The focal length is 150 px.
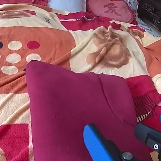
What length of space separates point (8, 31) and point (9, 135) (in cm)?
30.1

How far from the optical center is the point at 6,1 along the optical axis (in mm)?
661

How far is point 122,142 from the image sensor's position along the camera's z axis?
19.8 cm

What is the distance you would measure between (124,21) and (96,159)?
1.015 metres

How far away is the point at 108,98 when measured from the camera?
0.844ft

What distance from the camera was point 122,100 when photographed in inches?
10.36

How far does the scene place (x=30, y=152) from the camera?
8.12 inches

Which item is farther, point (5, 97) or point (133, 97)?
point (133, 97)

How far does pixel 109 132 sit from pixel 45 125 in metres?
0.093

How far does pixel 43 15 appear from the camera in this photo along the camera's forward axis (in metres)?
0.530

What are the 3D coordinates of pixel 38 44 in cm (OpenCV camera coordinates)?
(-10.9, -9.7, 37.9)

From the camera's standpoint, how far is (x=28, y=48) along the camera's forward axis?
0.368 meters

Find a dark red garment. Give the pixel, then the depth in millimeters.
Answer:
(74,136), 187 millimeters

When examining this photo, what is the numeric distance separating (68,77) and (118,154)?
0.634 ft

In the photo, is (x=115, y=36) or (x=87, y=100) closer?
(x=87, y=100)

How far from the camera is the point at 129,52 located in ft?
1.478

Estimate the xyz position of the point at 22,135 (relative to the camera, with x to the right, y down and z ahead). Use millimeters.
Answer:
(-93, 93, 224)

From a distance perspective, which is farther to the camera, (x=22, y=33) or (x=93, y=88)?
(x=22, y=33)
